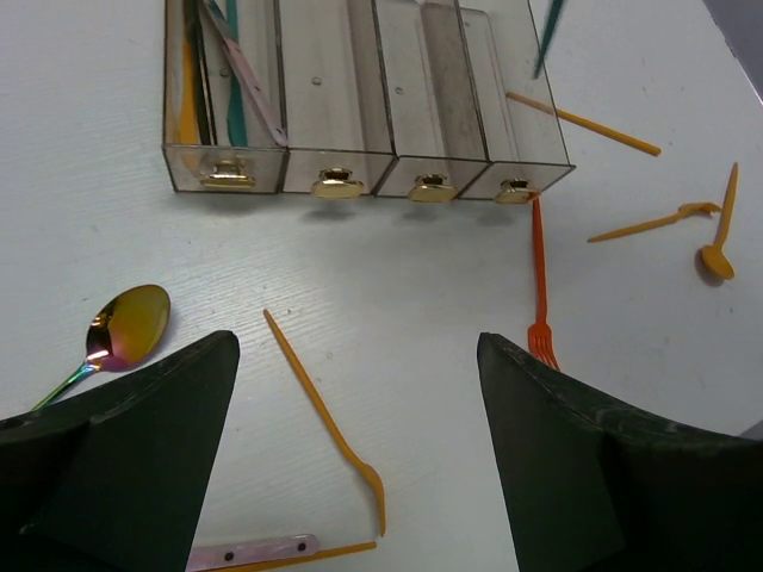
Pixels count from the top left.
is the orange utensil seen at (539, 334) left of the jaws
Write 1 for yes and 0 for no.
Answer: 0
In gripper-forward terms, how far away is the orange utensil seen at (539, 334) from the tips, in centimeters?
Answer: 14.7 cm
